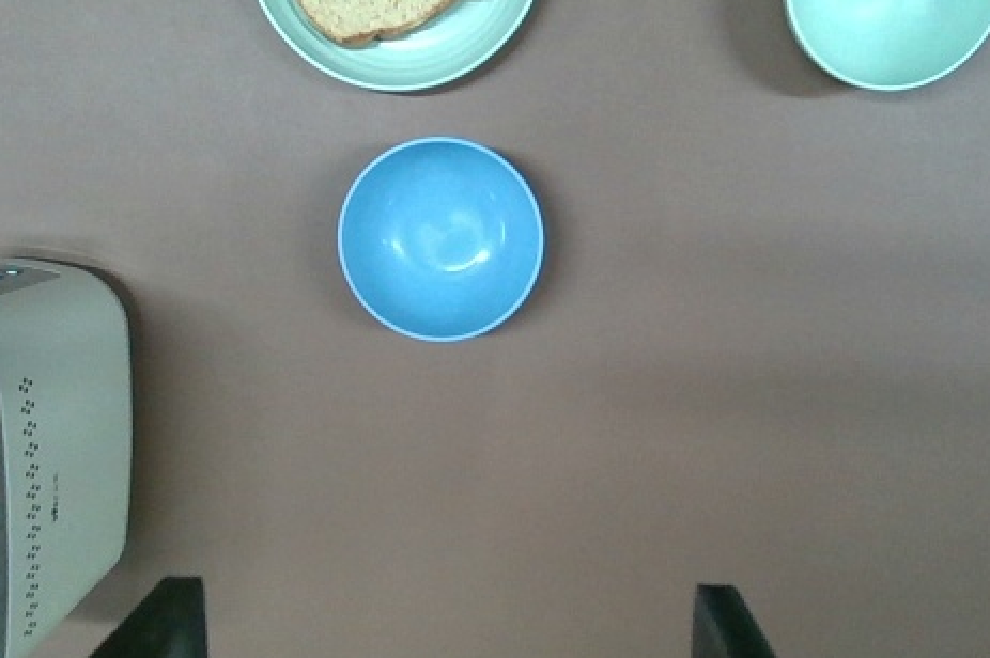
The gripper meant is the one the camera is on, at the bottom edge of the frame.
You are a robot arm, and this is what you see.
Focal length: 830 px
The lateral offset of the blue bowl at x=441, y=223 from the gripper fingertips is thirty-four millimetres to the left.
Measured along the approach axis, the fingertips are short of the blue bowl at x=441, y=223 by four hundred thirty-two millimetres.
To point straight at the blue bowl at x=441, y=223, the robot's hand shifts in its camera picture up.
